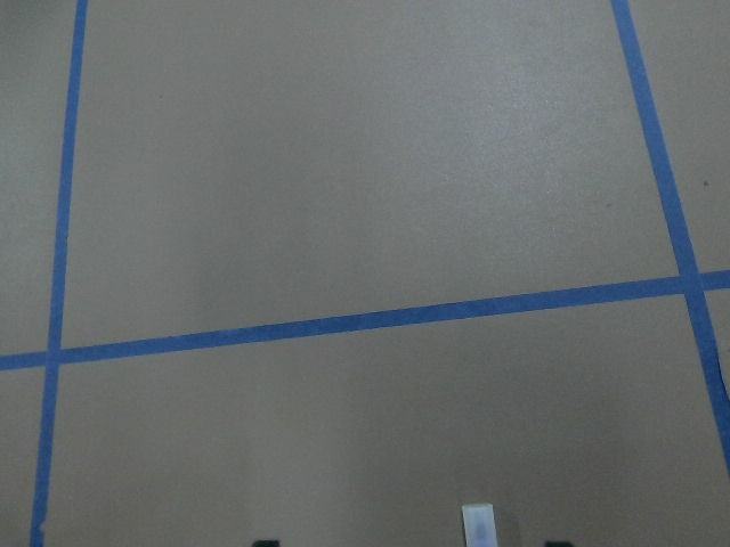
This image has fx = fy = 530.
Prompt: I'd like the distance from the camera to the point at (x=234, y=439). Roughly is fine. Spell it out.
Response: thirty-two centimetres

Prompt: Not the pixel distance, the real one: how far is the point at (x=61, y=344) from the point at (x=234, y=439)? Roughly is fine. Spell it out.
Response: fourteen centimetres

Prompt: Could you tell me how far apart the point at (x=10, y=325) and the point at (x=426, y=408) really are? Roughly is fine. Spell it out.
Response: twenty-nine centimetres

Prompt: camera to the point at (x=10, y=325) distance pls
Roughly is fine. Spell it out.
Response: thirty-six centimetres

